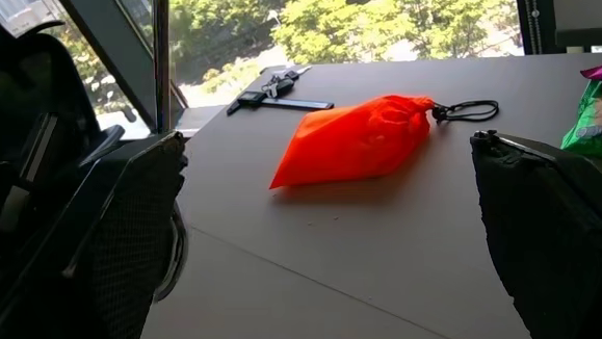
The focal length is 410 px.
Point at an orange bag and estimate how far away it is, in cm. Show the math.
Location: (360, 139)
Edges: (281, 159), (498, 108)
Apparent size = sqrt((498 - 281)**2 + (159 - 108)**2) = 223 px
True size ~ 26.7 cm
Distance from the camera = focal length * true size / apparent size = 410 * 26.7 / 223 = 49.1 cm
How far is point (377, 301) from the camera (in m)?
0.35
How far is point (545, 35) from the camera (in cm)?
67.2
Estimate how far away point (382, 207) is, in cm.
43.6
